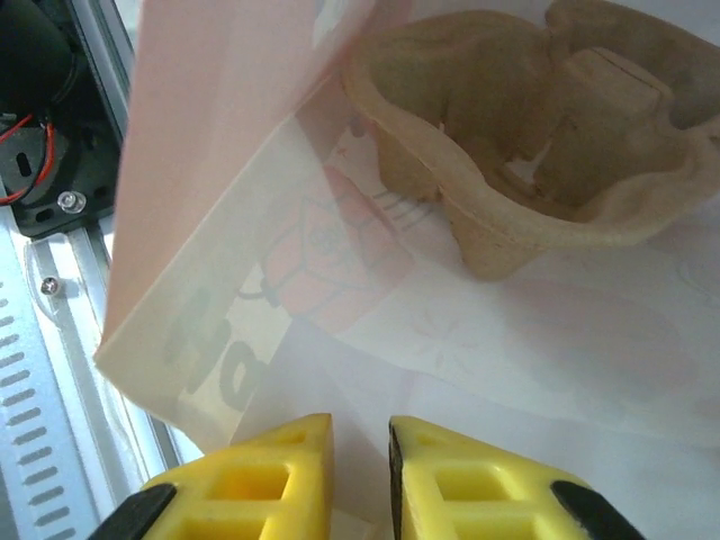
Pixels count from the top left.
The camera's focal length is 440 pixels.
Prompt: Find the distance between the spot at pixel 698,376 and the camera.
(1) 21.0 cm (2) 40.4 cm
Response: 1

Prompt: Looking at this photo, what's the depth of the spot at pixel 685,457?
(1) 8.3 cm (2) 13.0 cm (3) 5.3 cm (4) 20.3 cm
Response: 4

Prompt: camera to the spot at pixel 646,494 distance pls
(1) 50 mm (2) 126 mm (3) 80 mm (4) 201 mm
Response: 4

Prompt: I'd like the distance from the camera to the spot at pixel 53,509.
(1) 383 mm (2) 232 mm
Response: 2

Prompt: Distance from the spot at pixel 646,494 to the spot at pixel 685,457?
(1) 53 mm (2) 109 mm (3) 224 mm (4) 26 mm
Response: 4

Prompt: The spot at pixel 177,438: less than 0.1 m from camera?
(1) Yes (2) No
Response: 2

